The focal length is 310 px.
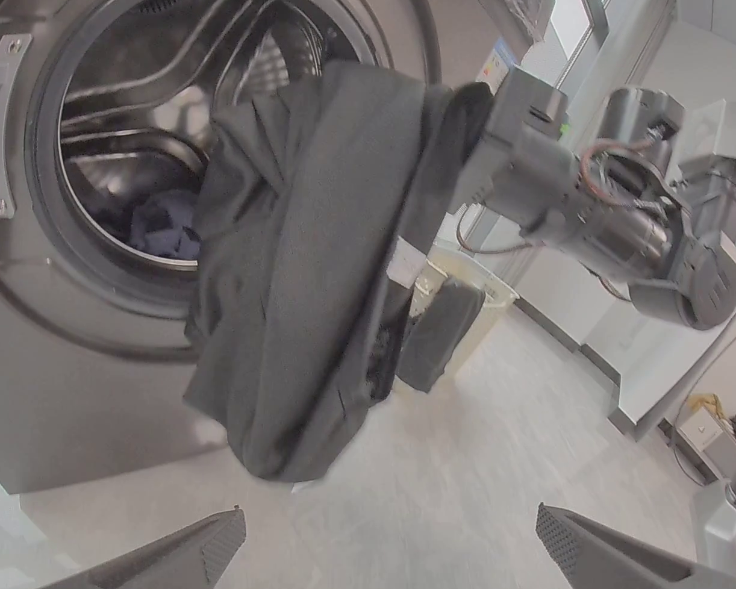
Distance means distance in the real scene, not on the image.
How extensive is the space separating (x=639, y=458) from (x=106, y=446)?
2038mm

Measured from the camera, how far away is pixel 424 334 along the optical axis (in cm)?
66.6

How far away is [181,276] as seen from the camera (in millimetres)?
331

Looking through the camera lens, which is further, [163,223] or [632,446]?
[632,446]

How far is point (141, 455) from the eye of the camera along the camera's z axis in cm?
35.1

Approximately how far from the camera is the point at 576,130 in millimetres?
1544

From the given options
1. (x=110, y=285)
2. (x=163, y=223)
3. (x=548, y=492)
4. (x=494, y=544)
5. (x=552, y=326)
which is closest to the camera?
(x=110, y=285)

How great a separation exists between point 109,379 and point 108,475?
0.202 metres

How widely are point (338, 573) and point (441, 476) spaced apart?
333 millimetres

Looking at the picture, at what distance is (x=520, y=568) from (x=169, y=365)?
0.736 meters

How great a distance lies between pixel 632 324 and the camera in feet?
6.293

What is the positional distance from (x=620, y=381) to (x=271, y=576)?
8.143 feet

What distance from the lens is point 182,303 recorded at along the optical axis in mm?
296

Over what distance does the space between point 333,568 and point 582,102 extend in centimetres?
233.2

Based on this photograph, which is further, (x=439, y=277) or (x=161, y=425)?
(x=439, y=277)

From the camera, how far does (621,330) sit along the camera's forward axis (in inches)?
77.67

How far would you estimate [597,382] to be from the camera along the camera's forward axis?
5.948 ft

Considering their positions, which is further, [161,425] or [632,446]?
[632,446]

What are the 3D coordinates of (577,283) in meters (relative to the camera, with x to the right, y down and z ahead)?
(1.527, -0.135, 2.045)

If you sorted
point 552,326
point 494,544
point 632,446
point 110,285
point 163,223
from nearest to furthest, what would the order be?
point 110,285
point 163,223
point 494,544
point 632,446
point 552,326

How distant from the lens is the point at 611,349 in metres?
2.023

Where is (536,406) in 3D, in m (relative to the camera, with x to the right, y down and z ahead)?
(0.684, 0.431, 1.102)

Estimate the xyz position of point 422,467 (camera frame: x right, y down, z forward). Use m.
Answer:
(0.119, 0.377, 0.614)
